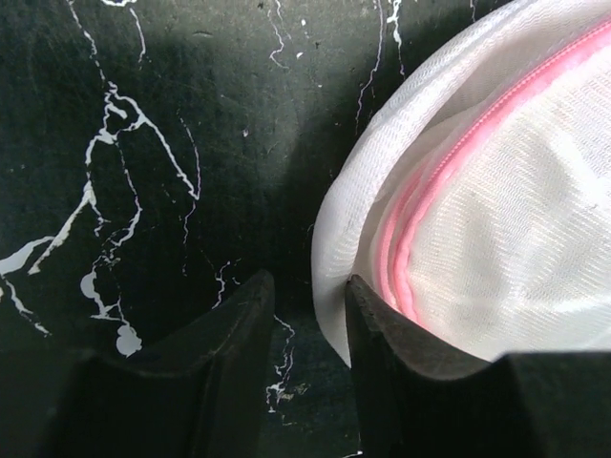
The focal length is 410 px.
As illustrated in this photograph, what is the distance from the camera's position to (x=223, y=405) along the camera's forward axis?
0.069 meters

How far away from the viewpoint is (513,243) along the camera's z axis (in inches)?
5.52

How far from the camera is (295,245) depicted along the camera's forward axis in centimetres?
15.3

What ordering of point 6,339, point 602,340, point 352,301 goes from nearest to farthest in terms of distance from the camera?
point 352,301 < point 6,339 < point 602,340

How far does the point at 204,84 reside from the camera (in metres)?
0.125

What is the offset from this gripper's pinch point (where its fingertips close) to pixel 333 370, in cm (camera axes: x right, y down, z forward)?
(1.2, 4.3, 3.1)

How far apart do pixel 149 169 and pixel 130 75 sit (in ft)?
0.091

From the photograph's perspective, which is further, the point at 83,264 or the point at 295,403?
the point at 295,403

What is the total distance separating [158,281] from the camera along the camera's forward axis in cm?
14.5

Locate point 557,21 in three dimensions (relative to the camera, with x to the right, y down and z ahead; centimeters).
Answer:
(7.4, -6.1, 11.8)

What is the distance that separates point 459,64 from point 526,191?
0.156ft

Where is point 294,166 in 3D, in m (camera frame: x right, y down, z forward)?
(-0.004, -0.021, 0.141)

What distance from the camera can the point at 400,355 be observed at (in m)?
0.075

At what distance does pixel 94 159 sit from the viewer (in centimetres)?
12.5

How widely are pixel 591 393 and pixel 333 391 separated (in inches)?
6.54

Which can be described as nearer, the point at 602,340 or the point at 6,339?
the point at 6,339

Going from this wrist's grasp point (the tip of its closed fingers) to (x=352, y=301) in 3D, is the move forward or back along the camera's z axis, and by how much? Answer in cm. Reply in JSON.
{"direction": "back", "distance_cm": 3.1}

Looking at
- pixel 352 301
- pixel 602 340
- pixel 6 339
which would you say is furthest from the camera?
pixel 602 340

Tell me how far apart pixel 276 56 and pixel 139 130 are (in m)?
0.047

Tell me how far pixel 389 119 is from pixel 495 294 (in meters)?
0.077

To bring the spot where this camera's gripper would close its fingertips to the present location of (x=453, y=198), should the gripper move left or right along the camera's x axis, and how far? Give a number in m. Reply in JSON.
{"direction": "right", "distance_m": 0.047}

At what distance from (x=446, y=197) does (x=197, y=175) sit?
80mm

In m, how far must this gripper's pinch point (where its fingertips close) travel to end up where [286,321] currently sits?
0.025

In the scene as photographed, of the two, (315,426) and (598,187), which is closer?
(598,187)

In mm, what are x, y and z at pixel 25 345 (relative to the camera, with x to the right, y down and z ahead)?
(-96, 40, 142)

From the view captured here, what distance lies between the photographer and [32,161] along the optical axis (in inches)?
4.78

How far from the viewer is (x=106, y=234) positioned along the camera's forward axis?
0.134 metres
